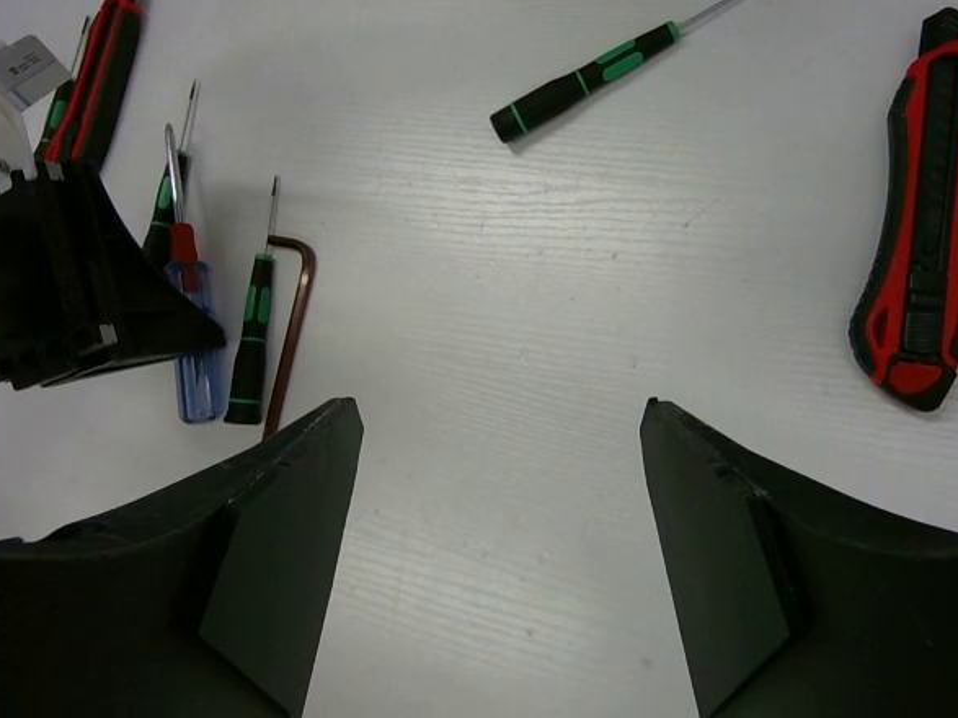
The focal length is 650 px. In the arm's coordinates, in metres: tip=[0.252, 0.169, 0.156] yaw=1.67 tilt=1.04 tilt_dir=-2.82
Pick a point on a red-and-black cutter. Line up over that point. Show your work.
Red-and-black cutter: pixel (926, 212)
Where the gripper would land: (622, 414)
Error right in the image ≈ 0.123 m
Error up in the image ≈ 0.076 m
Image right, in the arm's axes = (cos(yaw), sin(yaw)) = (cos(1.67), sin(1.67)) = (-0.099, 0.995)
Image up, in the arm's axes = (-sin(yaw), cos(yaw)) = (-0.995, -0.099)
Move = error right × image right + error up × image up = 0.123 × (-0.099, 0.995) + 0.076 × (-0.995, -0.099) = (-0.088, 0.115) m
New position = tip + move = (0.252, 0.169) + (-0.088, 0.115) = (0.164, 0.284) m
Length of the move = √((-0.088)² + 0.115²) = 0.145 m
Already lined up (within 0.02 m)? 0.145 ≥ 0.02, so no
